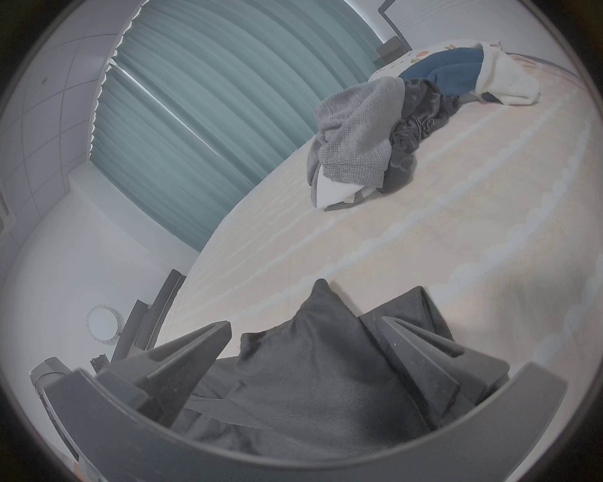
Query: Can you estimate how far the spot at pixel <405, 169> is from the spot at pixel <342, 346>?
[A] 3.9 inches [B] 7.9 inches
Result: [B] 7.9 inches
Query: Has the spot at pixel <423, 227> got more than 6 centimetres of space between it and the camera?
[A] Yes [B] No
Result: [A] Yes
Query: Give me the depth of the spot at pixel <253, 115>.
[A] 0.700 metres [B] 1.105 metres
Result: [B] 1.105 metres
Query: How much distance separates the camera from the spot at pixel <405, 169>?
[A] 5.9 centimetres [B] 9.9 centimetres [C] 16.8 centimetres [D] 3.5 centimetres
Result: [C] 16.8 centimetres
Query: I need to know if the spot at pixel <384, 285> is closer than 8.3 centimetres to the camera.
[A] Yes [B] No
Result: [B] No
